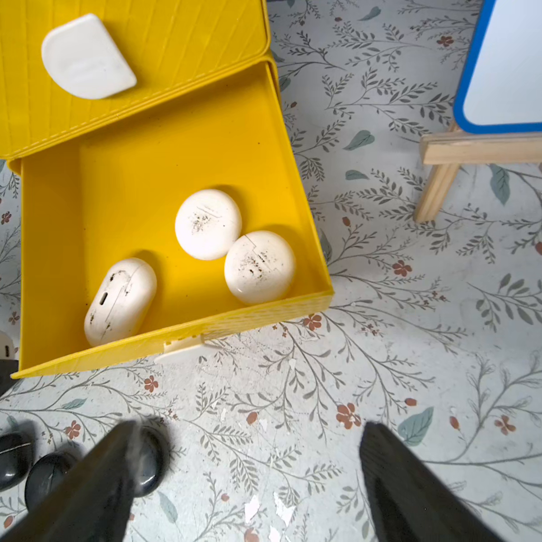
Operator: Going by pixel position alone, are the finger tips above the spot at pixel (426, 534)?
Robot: Yes.
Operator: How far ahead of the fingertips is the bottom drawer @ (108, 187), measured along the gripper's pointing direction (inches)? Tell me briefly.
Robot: 8.0 in.
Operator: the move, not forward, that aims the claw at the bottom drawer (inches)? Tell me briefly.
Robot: Move the gripper 5.0 in left and 1.0 in up.
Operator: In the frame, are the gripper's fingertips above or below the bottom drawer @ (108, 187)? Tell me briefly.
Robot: The gripper's fingertips appear below the bottom drawer @ (108, 187) in the frame.
